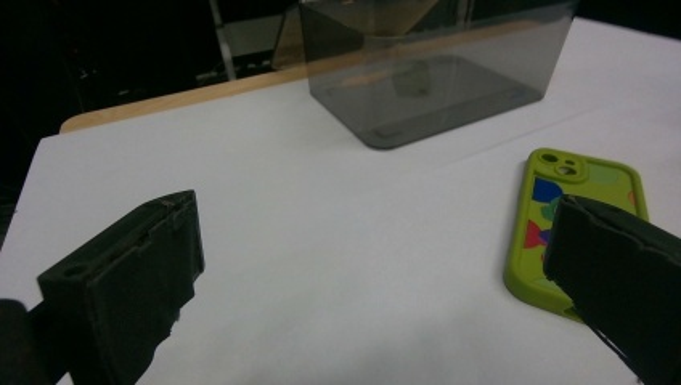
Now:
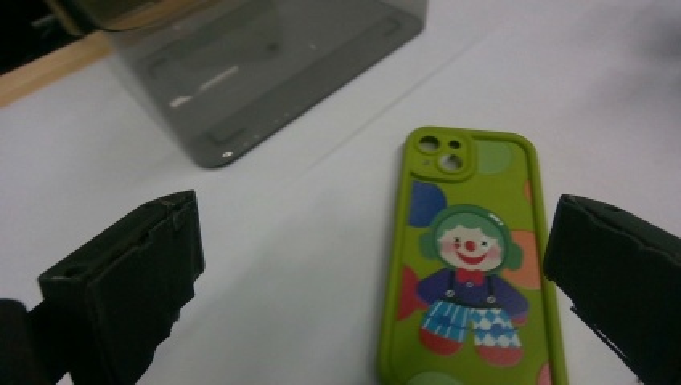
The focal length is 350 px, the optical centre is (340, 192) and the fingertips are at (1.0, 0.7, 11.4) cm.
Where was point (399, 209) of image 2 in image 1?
[524, 190]
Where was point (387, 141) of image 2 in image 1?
[512, 158]
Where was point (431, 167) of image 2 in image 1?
[550, 171]
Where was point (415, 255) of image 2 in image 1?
[538, 217]
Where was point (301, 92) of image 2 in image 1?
[445, 118]
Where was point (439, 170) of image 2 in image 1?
[557, 173]
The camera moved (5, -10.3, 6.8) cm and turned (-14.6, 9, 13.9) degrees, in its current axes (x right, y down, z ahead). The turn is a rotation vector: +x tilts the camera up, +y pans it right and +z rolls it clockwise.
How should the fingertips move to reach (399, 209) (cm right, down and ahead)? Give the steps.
In image 1: (524, 190)
Lens distortion: small
With the camera's turn undone = (524, 190) rotated by (14.6, -9, -13.9) degrees = (450, 65)
Shift in y = 65 - 209 = -144 px
Pixels from centre = 65 - 192 = -127 px
Depth = (focal length × move down - pixels from centre × move ahead) / shift = (350 × (-10.3) - (-127) × 6.8) / (-144) = (-3605 - (-863.6)) / (-144) = -2741.4 / (-144) = 19.0 cm
Right of the camera = (x - centre x) × depth / focal length = (399 - 340) × 19.0 / 350 = 3.2 cm
Down from the camera = (y - centre y) × depth / focal length = (209 - 192) × 19.0 / 350 = 0.9 cm
From the fingertips = (right, down, depth) - fingertips = (3.2, 0.9, 19.0) - (1.0, 0.7, 11.4) = (2.2, 0.2, 7.6) cm
Would closing now pinch that exact spot? no
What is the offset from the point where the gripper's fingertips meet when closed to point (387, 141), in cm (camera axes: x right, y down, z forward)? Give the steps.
In image 1: (512, 158)
Lens distortion: small
With the camera's turn undone = (512, 158) rotated by (14.6, -9, -13.9) degrees = (434, 34)
Shift in y = 34 - 141 = -107 px
Pixels from centre = 34 - 192 = -158 px
Depth = (focal length × move down - pixels from centre × move ahead) / shift = (350 × (-10.3) - (-158) × 6.8) / (-107) = (-3605 - (-1074.4)) / (-107) = -2530.6 / (-107) = 23.7 cm
Right of the camera = (x - centre x) × depth / focal length = (387 - 340) × 23.7 / 350 = 3.2 cm
Down from the camera = (y - centre y) × depth / focal length = (141 - 192) × 23.7 / 350 = -3.5 cm
From the fingertips = (right, down, depth) - fingertips = (3.2, -3.5, 23.7) - (1.0, 0.7, 11.4) = (2.2, -4.2, 12.3) cm
Would closing now pinch that exact spot? no
